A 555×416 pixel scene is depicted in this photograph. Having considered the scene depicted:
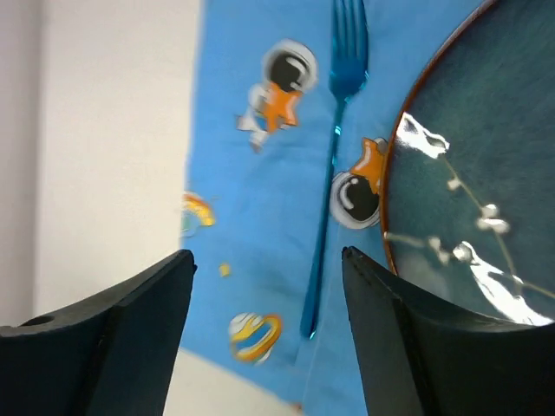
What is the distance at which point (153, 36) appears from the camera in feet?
0.986

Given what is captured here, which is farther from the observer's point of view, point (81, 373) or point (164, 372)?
point (164, 372)

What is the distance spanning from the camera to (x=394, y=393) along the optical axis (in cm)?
8.2

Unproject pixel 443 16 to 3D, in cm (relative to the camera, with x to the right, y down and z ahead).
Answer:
(8.7, -10.3, 17.9)

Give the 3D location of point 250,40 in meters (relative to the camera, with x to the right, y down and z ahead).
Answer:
(-0.021, -0.123, 0.245)

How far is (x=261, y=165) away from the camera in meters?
0.245

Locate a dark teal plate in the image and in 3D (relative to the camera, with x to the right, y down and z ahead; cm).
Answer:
(486, 173), at (10.1, -1.8, 16.6)

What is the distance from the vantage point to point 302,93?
8.85 inches

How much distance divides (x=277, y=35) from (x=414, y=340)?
0.221m

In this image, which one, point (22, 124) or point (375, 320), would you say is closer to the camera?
point (375, 320)

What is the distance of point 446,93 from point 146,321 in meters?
0.163

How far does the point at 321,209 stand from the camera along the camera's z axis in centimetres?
22.1

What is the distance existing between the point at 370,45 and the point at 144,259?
26.1 cm

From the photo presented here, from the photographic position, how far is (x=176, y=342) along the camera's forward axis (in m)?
0.125

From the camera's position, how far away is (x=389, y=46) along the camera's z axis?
0.637ft

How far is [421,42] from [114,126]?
285 millimetres

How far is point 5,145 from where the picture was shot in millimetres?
402

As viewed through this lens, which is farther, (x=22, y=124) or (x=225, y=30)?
(x=22, y=124)

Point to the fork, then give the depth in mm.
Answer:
(334, 156), 215 mm
